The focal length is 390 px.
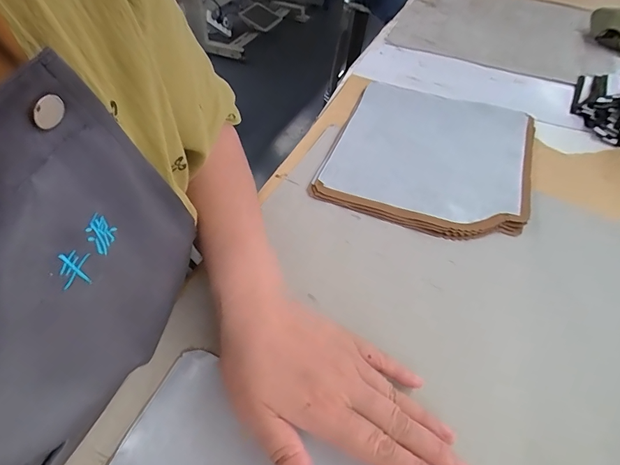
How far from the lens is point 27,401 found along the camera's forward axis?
16.1 centimetres

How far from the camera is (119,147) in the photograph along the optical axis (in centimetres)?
19.5

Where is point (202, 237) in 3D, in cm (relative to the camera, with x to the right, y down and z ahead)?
(-8.0, 0.4, 29.3)

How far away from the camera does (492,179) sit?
1.381 feet

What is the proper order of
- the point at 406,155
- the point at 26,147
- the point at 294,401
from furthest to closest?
the point at 406,155, the point at 294,401, the point at 26,147

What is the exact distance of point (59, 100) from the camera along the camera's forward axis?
0.536 ft

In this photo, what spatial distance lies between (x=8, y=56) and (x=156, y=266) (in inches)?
4.71

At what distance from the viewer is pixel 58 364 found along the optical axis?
171mm

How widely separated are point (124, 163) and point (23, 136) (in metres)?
0.047

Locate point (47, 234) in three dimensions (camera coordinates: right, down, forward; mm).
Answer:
(-113, 1, 169)

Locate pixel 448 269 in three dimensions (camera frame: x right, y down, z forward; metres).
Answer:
(0.127, 0.034, 0.360)

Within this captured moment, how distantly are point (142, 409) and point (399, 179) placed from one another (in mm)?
319

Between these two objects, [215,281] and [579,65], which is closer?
[215,281]

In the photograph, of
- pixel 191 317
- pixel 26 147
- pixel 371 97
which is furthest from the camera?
pixel 371 97

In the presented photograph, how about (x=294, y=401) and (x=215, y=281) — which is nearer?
(x=294, y=401)

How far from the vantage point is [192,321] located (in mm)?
301

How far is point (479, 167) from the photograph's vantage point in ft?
1.424

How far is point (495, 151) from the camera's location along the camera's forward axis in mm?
452

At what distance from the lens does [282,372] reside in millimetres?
236

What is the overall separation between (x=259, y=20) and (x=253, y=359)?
2523 mm

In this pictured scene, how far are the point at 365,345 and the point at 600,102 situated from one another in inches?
18.63

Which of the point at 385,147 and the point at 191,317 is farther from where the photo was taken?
the point at 385,147
